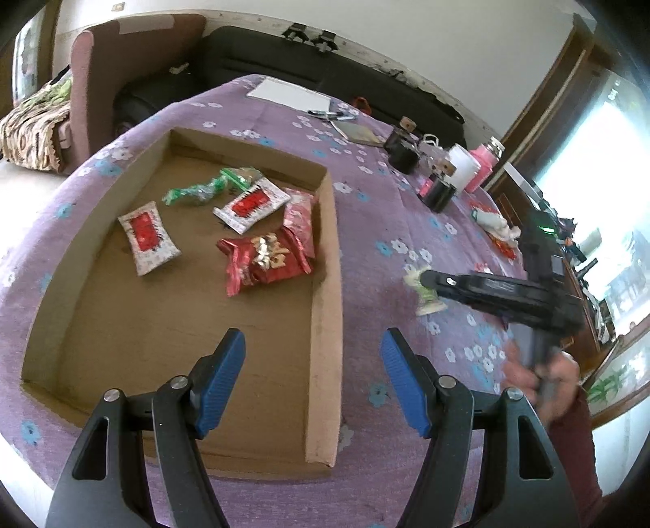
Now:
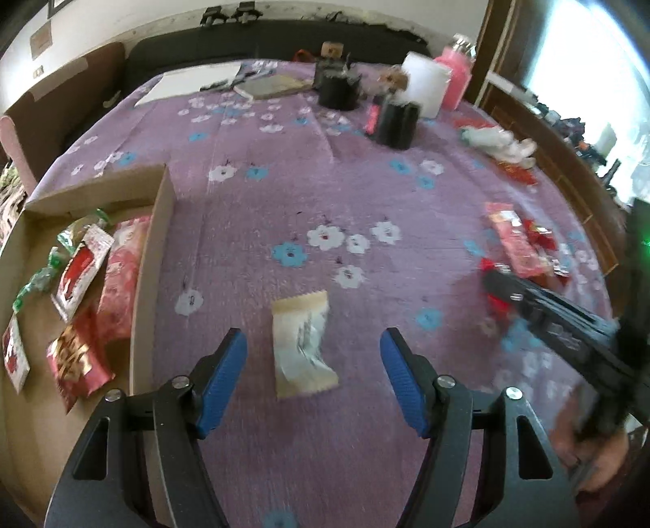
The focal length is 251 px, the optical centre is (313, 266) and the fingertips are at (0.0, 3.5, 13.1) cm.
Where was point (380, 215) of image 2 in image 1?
[423, 246]
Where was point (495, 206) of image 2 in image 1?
[482, 265]
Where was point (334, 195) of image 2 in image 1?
[403, 228]
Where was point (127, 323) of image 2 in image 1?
[307, 248]
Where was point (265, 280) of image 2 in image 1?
[373, 256]
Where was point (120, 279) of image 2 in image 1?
[303, 222]
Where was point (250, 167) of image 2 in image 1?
[358, 191]
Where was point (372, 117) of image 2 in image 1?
[425, 187]
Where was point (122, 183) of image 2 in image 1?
[291, 163]
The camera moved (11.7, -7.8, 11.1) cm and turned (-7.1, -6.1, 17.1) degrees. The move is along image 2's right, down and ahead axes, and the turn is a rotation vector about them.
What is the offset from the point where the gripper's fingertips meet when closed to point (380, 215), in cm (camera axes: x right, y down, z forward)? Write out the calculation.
Match in image 1: (423, 246)
Lens distortion: too large to triangulate
Estimated depth ≈ 19.7 cm
Right of the camera ≈ 5.5 cm
Down from the camera ≈ -4.1 cm
Offset = (right, down, depth) − fingertips = (5.5, -4.1, 19.7) − (0.0, 3.5, 13.1) = (5.5, -7.6, 6.6) cm
Between the fingers? no
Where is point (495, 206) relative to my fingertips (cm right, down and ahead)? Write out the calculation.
Match in image 1: (482, 265)
Lens distortion: too large to triangulate
Estimated depth ≈ 21.9 cm
Right of the camera ≈ 20.4 cm
Down from the camera ≈ -6.7 cm
Offset = (right, down, depth) − fingertips = (20.4, -6.7, 21.9) − (0.0, 3.5, 13.1) = (20.4, -10.2, 8.8) cm
Between the fingers? no
